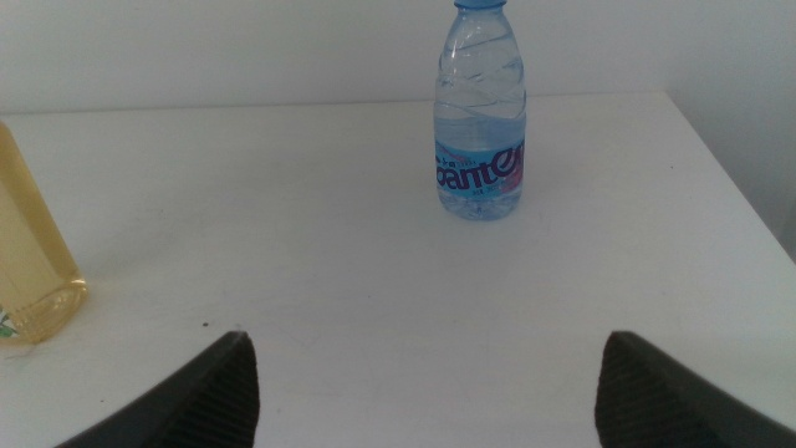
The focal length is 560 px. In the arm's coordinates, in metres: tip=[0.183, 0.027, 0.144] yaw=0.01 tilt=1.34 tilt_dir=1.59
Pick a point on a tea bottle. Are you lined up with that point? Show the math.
Tea bottle: at (30, 249)
Where the gripper would land if lowered vertically: below the picture
Offset right in the picture ≈ -0.228 m
Offset up in the picture ≈ 0.187 m
Picture right, in the arm's axes = (cos(yaw), sin(yaw)) = (cos(0.01), sin(0.01)) = (1.000, 0.010)
Picture up, in the arm's axes = (-sin(yaw), cos(yaw)) = (-0.010, 1.000)
Move = offset right × picture right + offset up × picture up = -0.228 × (1.000, 0.010) + 0.187 × (-0.010, 1.000) = (-0.230, 0.185) m
Goal = tip + move = (0.183, 0.027) + (-0.230, 0.185) = (-0.047, 0.212) m
Length of the move = √((-0.230)² + 0.185²) = 0.295 m
Lined up (within 0.02 m)? 0.295 ≥ 0.02, so no
